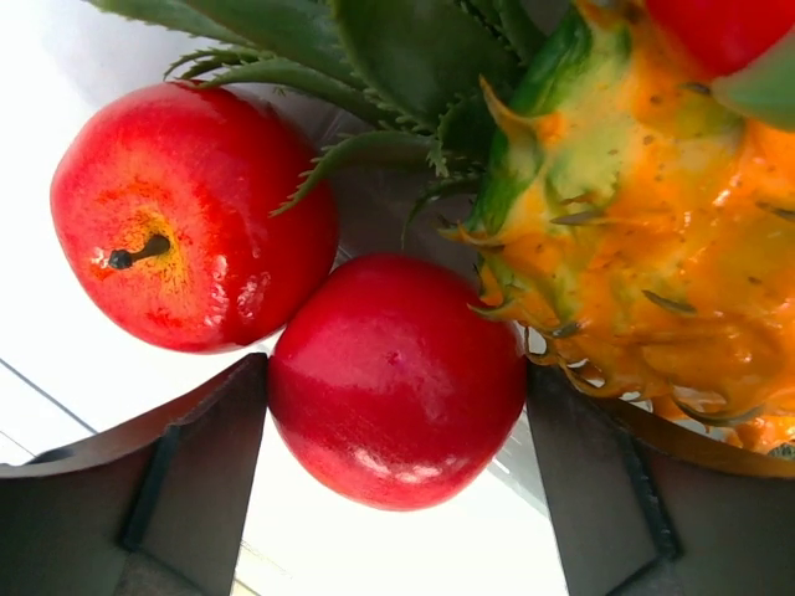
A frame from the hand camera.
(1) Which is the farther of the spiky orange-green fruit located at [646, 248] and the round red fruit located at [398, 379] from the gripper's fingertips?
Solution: The spiky orange-green fruit.
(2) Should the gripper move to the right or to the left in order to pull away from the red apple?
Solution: Right.
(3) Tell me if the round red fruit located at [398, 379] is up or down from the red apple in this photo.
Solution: Down.
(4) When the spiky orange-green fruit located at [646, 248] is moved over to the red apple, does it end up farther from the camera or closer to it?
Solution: Farther.
